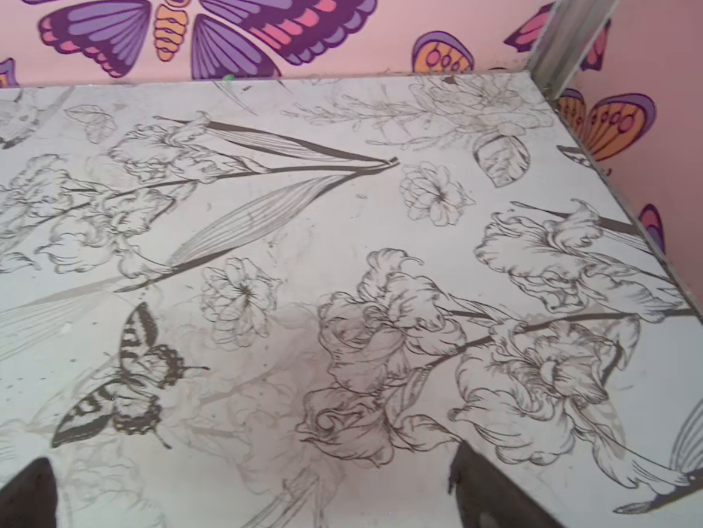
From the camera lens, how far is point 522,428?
0.256 metres

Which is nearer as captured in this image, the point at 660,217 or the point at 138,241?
the point at 138,241

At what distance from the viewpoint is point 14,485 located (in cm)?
6.9

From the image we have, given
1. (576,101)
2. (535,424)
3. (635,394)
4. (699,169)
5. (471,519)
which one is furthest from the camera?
(576,101)

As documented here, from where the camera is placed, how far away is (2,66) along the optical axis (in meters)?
0.356

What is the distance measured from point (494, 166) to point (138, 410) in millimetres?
327

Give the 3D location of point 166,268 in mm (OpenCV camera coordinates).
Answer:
(-132, 3, 266)

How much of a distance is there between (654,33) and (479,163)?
0.182 meters

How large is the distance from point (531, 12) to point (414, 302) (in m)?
0.346

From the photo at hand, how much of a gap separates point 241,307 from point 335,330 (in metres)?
0.063

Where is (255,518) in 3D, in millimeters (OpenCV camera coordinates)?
(-49, 119, 201)

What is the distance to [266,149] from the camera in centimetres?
34.9

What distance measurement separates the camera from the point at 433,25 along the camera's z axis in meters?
0.445

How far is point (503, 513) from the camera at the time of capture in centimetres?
8.7

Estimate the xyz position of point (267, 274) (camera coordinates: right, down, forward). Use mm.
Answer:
(-60, 7, 279)

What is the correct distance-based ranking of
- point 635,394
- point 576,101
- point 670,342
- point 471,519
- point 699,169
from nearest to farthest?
point 471,519
point 635,394
point 670,342
point 699,169
point 576,101

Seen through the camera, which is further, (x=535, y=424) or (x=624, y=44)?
(x=624, y=44)

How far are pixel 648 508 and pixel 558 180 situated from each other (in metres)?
0.221

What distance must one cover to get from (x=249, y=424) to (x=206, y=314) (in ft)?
0.236

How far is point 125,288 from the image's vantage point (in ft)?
0.825

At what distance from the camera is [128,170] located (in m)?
0.308

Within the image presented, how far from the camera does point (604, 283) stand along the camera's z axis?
324 mm

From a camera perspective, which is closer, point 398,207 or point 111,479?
point 111,479
